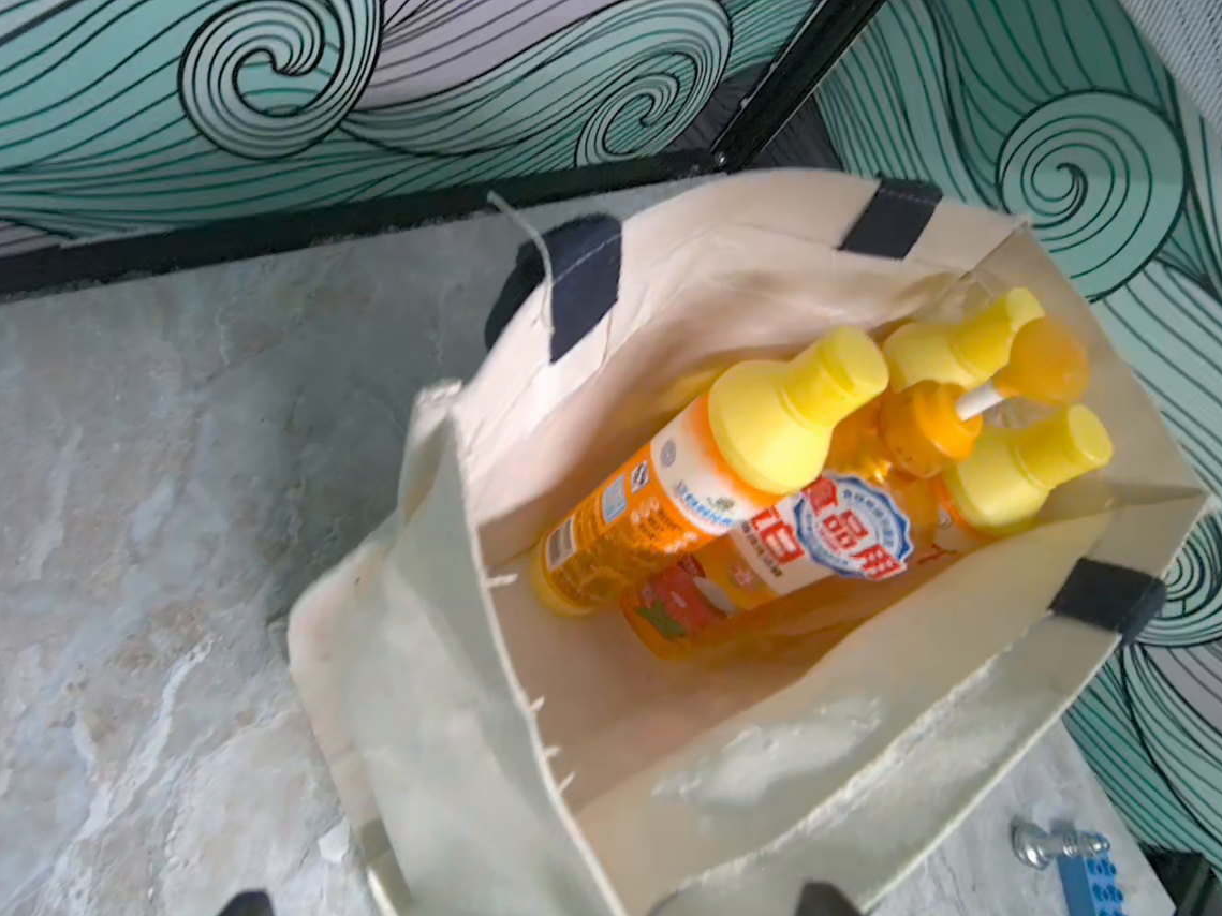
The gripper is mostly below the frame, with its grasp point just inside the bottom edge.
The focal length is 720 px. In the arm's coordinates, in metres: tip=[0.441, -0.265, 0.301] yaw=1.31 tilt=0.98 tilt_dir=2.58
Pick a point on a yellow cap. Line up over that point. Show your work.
Yellow cap: pixel (1022, 463)
Spot straight below the gripper: (282, 885)
Gap right in the picture ≈ 0.274 m
Gap up in the picture ≈ 0.159 m
Picture right, in the arm's axes = (cos(yaw), sin(yaw)) = (cos(1.31), sin(1.31)) = (0.258, 0.966)
Picture up, in the arm's axes = (-sin(yaw), cos(yaw)) = (-0.966, 0.258)
Move = gap right × picture right + gap up × picture up = 0.274 × (0.258, 0.966) + 0.159 × (-0.966, 0.258) = (-0.083, 0.306) m
Target = tip + move = (0.441, -0.265) + (-0.083, 0.306) = (0.358, 0.041) m
Length of the move = √((-0.083)² + 0.306²) = 0.317 m
Lined up already (within 0.02 m)? 0.317 ≥ 0.02, so no
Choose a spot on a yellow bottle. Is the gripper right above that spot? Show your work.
Yellow bottle: pixel (736, 454)
Spot straight below the gripper: (282, 885)
Gap right in the picture ≈ 0.133 m
Gap up in the picture ≈ 0.145 m
Picture right, in the arm's axes = (cos(yaw), sin(yaw)) = (cos(1.31), sin(1.31)) = (0.258, 0.966)
Picture up, in the arm's axes = (-sin(yaw), cos(yaw)) = (-0.966, 0.258)
Move = gap right × picture right + gap up × picture up = 0.133 × (0.258, 0.966) + 0.145 × (-0.966, 0.258) = (-0.106, 0.166) m
Target = tip + move = (0.441, -0.265) + (-0.106, 0.166) = (0.335, -0.099) m
Length of the move = √((-0.106)² + 0.166²) = 0.197 m
Lined up (within 0.02 m)? 0.197 ≥ 0.02, so no
